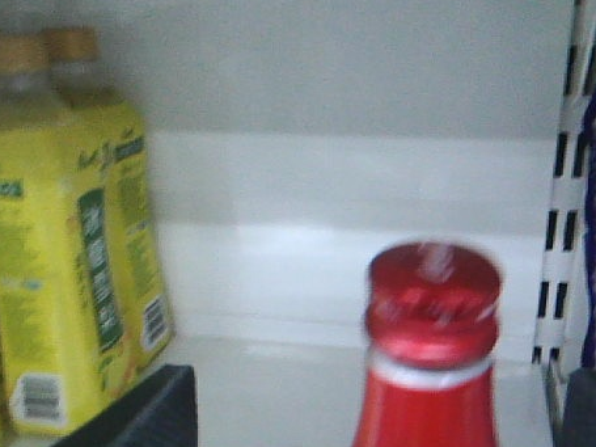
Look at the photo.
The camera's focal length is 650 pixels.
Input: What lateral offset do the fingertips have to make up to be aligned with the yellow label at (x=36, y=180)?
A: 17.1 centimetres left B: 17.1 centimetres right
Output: A
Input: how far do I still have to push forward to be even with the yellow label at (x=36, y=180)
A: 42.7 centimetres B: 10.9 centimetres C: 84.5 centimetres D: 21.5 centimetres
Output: D
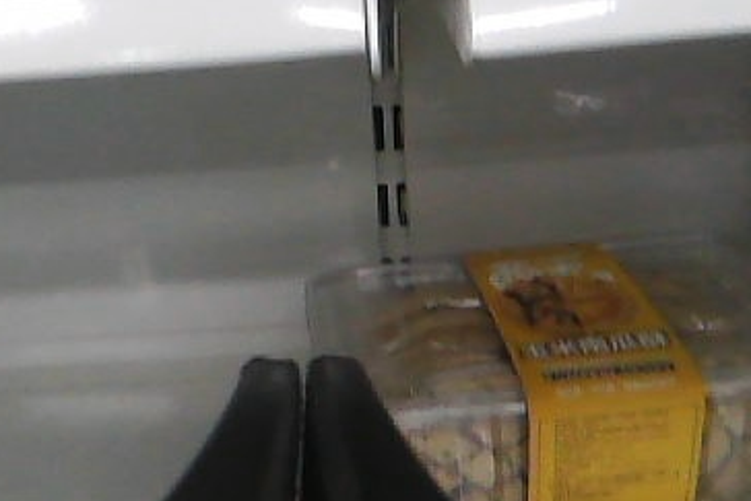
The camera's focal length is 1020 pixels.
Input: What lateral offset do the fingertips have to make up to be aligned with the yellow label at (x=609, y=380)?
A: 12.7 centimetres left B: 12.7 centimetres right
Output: B
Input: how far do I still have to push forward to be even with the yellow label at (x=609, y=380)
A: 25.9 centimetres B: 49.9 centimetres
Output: A
